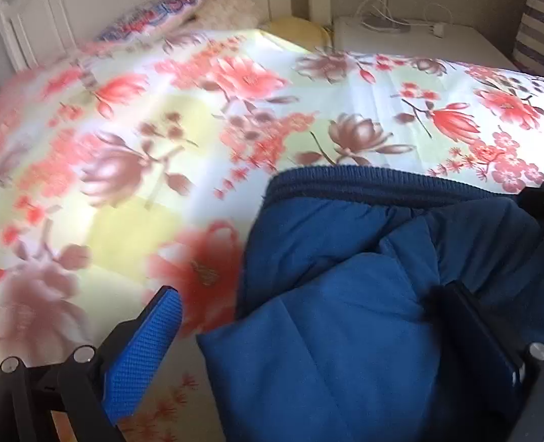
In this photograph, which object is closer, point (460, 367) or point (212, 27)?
point (460, 367)

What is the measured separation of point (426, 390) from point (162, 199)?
7.50 inches

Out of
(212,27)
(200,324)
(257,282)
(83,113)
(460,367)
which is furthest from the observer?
(212,27)

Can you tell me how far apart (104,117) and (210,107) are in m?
0.096

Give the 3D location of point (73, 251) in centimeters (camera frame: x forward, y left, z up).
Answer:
(16.6, 12.5, -2.1)

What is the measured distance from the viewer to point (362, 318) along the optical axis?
0.095 m

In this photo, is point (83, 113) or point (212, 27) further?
point (212, 27)

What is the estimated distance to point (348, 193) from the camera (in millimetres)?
134

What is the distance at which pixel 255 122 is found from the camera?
0.270 metres

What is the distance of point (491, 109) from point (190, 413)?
36.3cm

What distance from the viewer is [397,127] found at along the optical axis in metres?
0.246

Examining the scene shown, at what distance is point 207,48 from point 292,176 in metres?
0.258

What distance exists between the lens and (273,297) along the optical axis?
0.363 feet

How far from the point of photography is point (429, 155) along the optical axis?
0.222 meters

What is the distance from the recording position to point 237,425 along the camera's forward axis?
0.078 m

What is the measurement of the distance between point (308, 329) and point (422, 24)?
1058mm

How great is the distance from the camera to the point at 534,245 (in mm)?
95

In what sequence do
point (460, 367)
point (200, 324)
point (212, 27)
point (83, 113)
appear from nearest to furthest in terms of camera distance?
point (460, 367), point (200, 324), point (83, 113), point (212, 27)

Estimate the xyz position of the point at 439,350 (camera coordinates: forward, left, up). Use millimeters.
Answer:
(88, -55, -45)

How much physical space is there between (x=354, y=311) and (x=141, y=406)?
0.131 metres

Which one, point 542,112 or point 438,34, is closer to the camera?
point 542,112

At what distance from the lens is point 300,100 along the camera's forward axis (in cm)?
28.6

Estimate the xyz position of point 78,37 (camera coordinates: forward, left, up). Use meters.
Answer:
(0.969, 0.861, 0.745)
